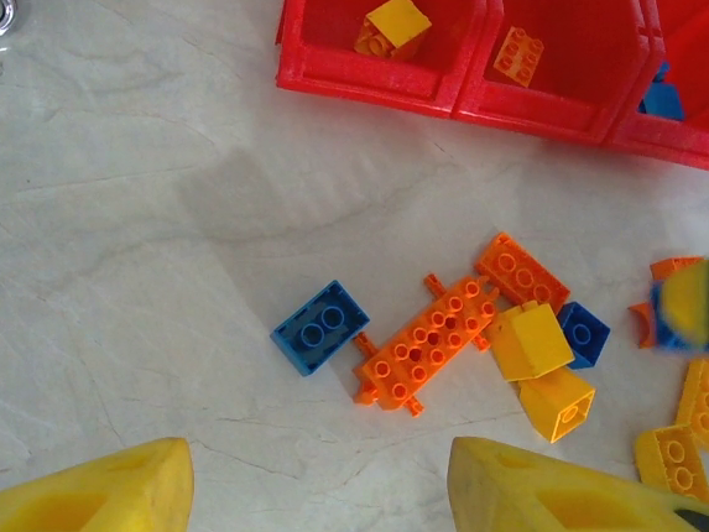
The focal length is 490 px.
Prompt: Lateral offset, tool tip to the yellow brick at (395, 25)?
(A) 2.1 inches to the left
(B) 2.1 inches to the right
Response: B

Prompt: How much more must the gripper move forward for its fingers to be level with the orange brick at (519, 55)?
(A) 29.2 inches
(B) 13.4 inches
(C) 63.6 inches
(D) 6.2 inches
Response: B

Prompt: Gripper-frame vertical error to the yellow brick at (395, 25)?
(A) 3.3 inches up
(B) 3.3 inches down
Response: A

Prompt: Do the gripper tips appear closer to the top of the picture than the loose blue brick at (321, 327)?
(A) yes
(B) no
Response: B

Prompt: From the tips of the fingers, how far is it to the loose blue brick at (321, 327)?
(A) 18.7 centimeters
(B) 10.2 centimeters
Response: A

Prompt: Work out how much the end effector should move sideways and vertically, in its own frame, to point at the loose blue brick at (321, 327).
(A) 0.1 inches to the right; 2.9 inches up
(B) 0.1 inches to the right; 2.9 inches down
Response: B

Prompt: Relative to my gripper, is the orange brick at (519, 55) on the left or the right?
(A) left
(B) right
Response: B

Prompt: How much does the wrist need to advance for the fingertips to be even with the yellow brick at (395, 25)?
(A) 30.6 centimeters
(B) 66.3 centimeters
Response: A

